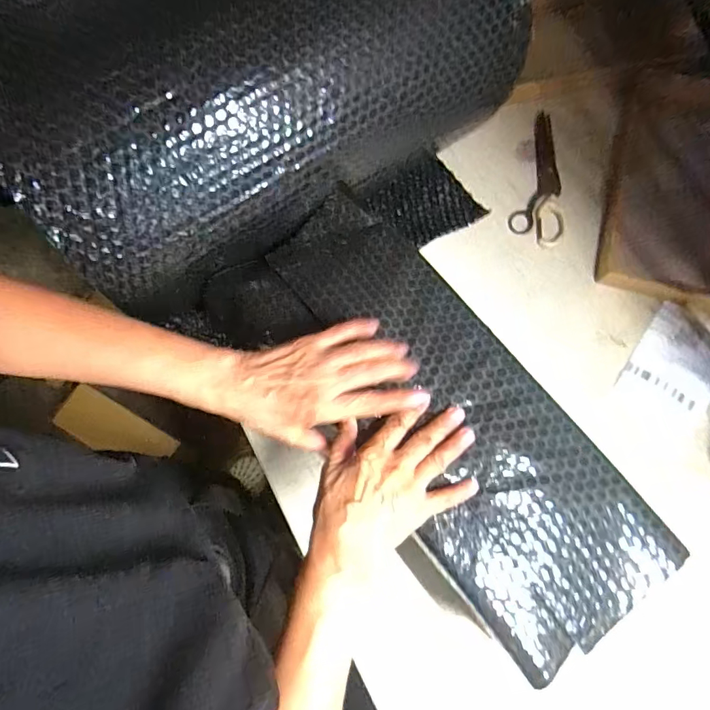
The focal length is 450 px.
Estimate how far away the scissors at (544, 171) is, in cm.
63.0
